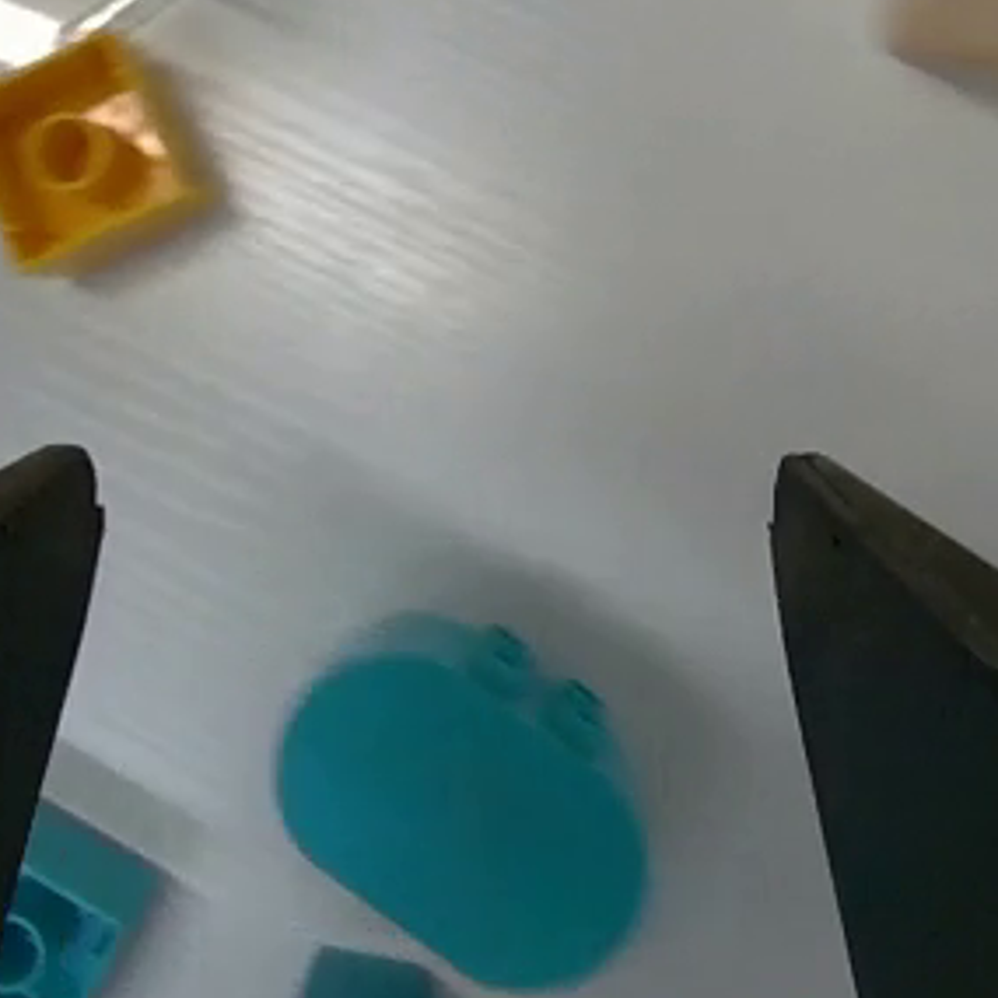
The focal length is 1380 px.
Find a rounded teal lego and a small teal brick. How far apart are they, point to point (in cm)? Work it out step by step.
Rounded teal lego: at (456, 786), depth: about 21.2 cm
Small teal brick: at (82, 901), depth: about 22.3 cm
Offset in the image plane: about 6.6 cm
Depth offset = 22.3 - 21.2 = 1.1 cm
Straight-line distance = sqrt(offset in the image plane^2 + depth offset^2) = sqrt(6.6^2 + 1.1^2) = 6.7 cm
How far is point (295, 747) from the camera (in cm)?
21.4
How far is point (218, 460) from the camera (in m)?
0.247
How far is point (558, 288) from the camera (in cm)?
24.5
